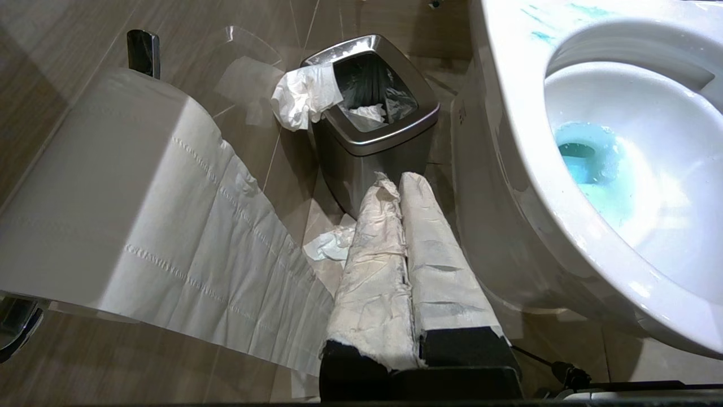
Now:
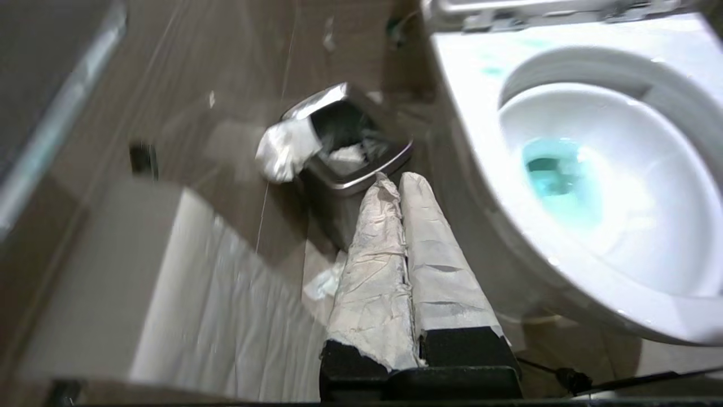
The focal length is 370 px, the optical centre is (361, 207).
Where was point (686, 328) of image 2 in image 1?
[721, 339]
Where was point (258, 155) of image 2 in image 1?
[274, 98]
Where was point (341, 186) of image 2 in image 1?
[357, 143]
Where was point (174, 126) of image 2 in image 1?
[187, 43]
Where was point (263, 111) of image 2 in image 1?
[284, 55]
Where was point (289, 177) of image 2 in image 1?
[304, 125]
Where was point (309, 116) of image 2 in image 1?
[332, 65]
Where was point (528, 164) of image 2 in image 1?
[560, 147]
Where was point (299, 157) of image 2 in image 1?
[317, 106]
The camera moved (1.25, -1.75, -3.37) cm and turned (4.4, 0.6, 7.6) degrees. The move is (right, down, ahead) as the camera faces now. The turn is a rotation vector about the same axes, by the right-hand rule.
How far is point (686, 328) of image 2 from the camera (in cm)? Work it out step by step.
In image 1: (721, 339)
Lens distortion: small
Corrected for the turn = (721, 339) rotated by (-4.4, -0.6, -7.6) degrees = (739, 320)
Parallax in x = 739 - 686 = 53 px
Pixels from centre = 739 - 361 = 378 px
Depth = (focal length * move right - pixels from centre * move ahead) / parallax = (370 * 1.25 - 378 * (-3.37)) / 53 = (462.5 - (-1273.86)) / 53 = 1736.36 / 53 = 32.8 cm
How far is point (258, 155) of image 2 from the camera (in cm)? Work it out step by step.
In image 1: (274, 98)
Lens distortion: small
Corrected for the turn = (274, 98) rotated by (-4.4, -0.6, -7.6) degrees = (260, 140)
Parallax in y = 140 - 155 = -15 px
Pixels from centre = 140 - 207 = -67 px
Depth = (focal length * move down - pixels from centre * move ahead) / parallax = (370 * (-1.75) - (-67) * (-3.37)) / (-15) = (-647.5 - 225.79) / (-15) = -873.29 / (-15) = 58.2 cm
